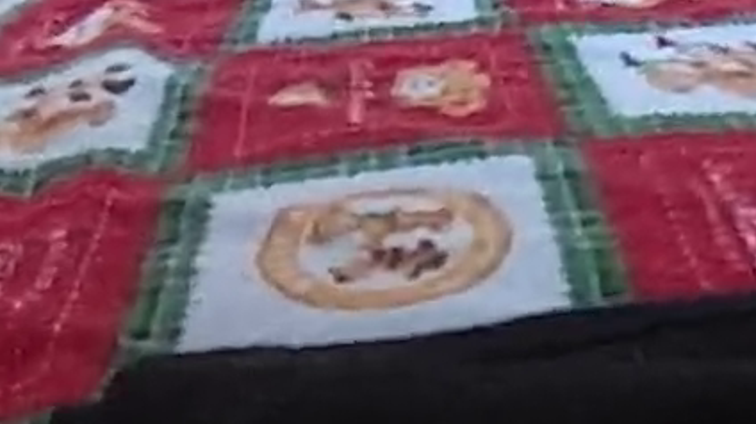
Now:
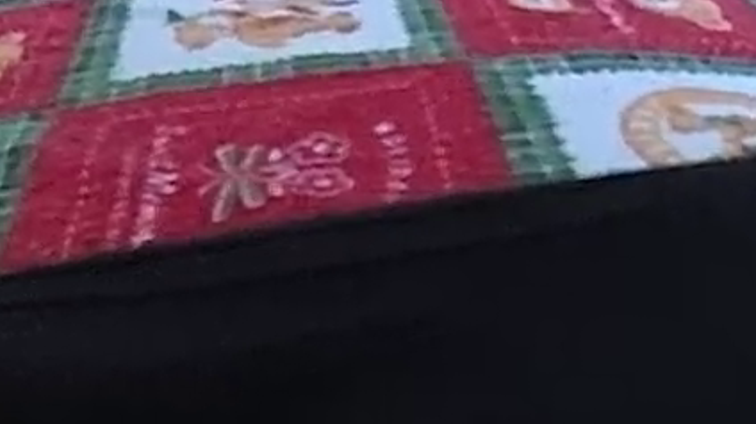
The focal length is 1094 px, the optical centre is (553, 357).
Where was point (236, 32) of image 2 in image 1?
[707, 81]
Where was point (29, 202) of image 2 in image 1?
[622, 222]
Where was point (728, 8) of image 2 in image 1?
out of view
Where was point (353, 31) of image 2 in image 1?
out of view
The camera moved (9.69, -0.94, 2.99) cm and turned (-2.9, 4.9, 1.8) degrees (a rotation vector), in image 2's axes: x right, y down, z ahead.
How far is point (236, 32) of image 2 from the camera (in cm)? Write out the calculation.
Same point in image 1: (707, 81)
Lens distortion: too large to triangulate
Estimated depth: about 26.7 cm
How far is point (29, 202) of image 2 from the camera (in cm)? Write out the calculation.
Same point in image 1: (622, 222)
Lens distortion: too large to triangulate
Estimated depth: about 19.6 cm
